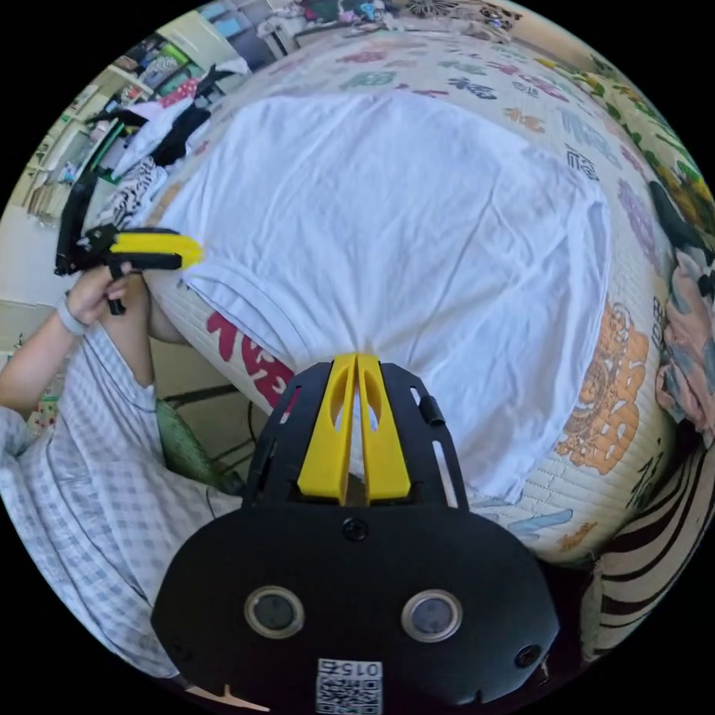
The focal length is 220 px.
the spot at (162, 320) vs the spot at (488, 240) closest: The spot at (488, 240).
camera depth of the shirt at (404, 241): 0.16m.
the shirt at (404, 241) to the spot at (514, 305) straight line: 0.10m.
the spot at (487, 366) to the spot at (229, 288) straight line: 0.26m.
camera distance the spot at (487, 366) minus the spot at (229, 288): -0.06m.
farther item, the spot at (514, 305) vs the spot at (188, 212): The spot at (188, 212).
